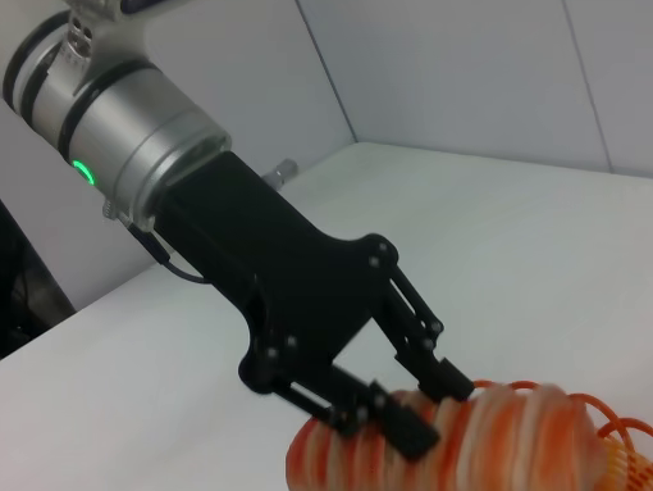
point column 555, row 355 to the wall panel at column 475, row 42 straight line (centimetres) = 34.2
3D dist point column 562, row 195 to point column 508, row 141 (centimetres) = 11.8
